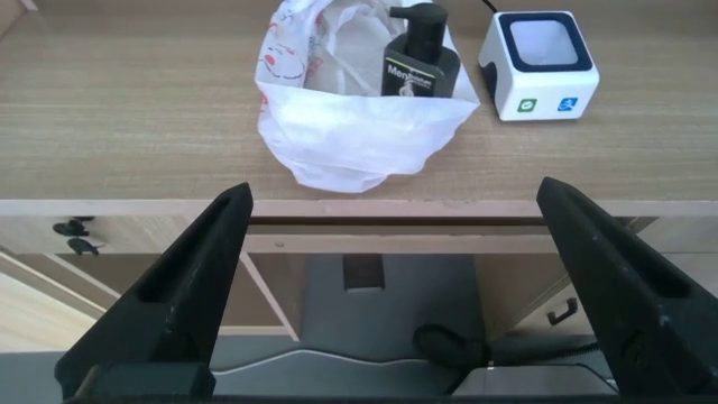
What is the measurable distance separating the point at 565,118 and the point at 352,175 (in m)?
0.258

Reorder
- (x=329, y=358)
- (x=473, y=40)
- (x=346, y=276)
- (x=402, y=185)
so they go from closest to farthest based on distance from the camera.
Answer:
(x=402, y=185) → (x=473, y=40) → (x=329, y=358) → (x=346, y=276)

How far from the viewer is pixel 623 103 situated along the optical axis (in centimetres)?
43.8

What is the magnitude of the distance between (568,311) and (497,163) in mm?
486

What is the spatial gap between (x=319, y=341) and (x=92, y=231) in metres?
0.658

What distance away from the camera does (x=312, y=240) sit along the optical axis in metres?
0.460

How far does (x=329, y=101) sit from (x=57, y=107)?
343 millimetres

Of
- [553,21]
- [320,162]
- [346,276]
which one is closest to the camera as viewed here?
[320,162]

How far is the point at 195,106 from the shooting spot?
42.0cm

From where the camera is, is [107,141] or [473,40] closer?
[107,141]

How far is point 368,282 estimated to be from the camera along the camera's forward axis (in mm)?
1043

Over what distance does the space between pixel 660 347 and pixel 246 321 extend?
0.939 meters

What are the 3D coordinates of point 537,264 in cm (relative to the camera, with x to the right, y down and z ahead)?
(33.6, 9.8, 70.0)

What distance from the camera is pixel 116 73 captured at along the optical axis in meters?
0.449

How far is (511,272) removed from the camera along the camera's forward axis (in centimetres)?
82.1

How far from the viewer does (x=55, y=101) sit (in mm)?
423

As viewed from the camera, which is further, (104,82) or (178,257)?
(104,82)

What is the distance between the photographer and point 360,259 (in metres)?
1.081

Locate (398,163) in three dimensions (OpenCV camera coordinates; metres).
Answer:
(0.036, -0.046, 0.349)

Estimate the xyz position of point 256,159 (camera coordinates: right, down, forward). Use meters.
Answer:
(-0.108, -0.054, 0.379)

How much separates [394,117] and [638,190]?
26.3 centimetres

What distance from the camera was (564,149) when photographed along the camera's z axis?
1.300 feet

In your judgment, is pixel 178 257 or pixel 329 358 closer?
pixel 178 257
